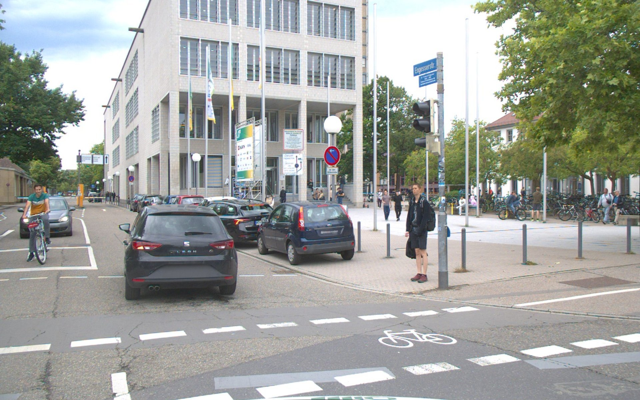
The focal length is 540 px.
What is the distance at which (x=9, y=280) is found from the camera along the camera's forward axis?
33.8 ft

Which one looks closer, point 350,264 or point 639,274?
point 639,274

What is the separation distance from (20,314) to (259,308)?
3.26m

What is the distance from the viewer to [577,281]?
9.73 m

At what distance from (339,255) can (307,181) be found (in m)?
38.6

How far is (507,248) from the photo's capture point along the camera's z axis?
15.5 m

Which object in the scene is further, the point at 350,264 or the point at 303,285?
the point at 350,264

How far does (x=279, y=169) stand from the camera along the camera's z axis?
51411 mm

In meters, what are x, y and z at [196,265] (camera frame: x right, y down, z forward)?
(-1.86, 0.94, 7.78)

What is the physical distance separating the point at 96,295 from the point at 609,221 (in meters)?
27.0

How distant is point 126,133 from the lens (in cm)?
7572

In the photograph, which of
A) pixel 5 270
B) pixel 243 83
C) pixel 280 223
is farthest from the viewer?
pixel 243 83

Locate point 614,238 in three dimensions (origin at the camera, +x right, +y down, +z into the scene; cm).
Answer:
(986, 134, 1837)

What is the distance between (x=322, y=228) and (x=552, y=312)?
6.20 m

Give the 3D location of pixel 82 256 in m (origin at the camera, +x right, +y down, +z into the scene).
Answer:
(-6.43, 1.51, 14.29)

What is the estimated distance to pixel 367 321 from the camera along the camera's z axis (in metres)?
7.01

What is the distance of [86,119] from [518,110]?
6021 cm

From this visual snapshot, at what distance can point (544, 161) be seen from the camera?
3472cm

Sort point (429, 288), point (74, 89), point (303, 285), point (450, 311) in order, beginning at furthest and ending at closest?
1. point (74, 89)
2. point (303, 285)
3. point (429, 288)
4. point (450, 311)

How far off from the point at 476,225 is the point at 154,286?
23236 millimetres

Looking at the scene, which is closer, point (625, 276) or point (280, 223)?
point (625, 276)

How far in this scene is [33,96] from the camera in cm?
6087

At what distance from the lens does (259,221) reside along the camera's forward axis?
16639 millimetres
